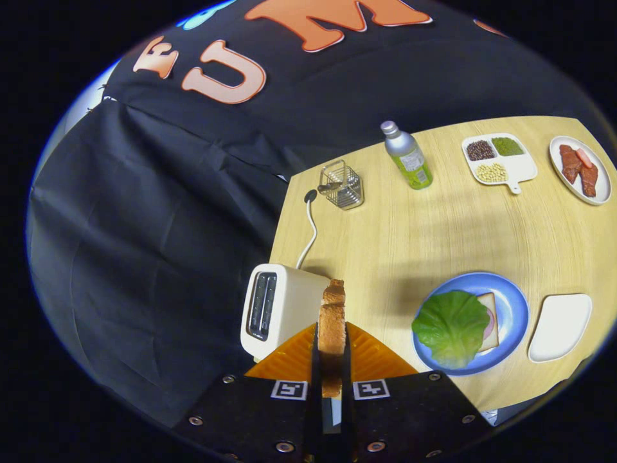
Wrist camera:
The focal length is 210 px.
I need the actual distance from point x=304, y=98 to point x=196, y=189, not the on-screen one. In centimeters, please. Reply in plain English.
Taking depth into account, point x=304, y=98 and point x=196, y=189 are 68.4 centimetres apart.
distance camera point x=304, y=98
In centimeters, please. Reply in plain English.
By my estimate, point x=304, y=98 is 54.1 centimetres from the camera.
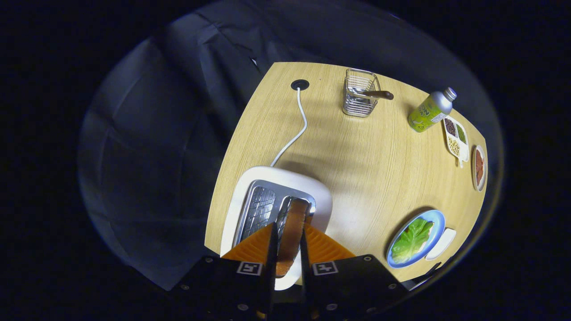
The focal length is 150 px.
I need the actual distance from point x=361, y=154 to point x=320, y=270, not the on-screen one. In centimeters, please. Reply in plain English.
Taking depth into account, point x=361, y=154 and point x=320, y=270 are 30.9 centimetres apart.
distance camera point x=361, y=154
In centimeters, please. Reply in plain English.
By my estimate, point x=361, y=154 is 31.2 centimetres from the camera.
